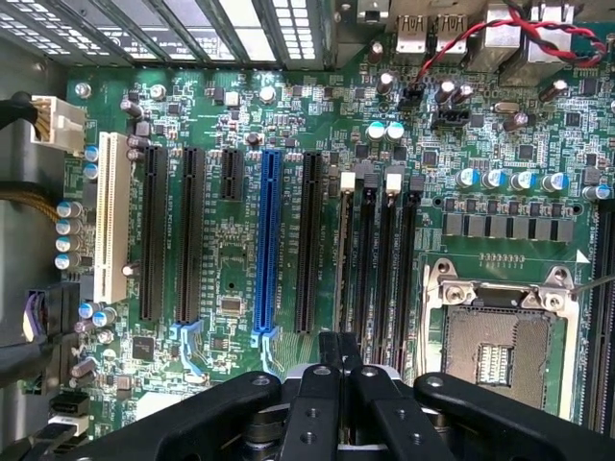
Q1. How far away does the spot at column 455, row 157 sit from the point where this was shot?
A1. 0.186 m

Q2. Is the camera more than 0.44 m away from the empty CPU socket at column 499, row 351? (Y/N)
A2. N

Q3. How far into the scene is the white latch at column 349, row 181, counting from the camera?
A3. 0.176 m

Q4. The motherboard at column 240, row 270 — depth?
A4. 0.197 m

Q5. What's the camera's distance to the ram at column 345, row 259?
A5. 0.189 m

Q6. How far from the camera would you say the spot at column 71, row 92 is?
A6. 0.201 m

Q7. What's the straight distance from the ram at column 345, row 259 over to the white latch at column 349, row 181?
A7. 0.040 m

Q8. Check whether the spot at column 43, row 337 lies at a greater depth than the spot at column 518, row 258. (Y/N)
A8. N

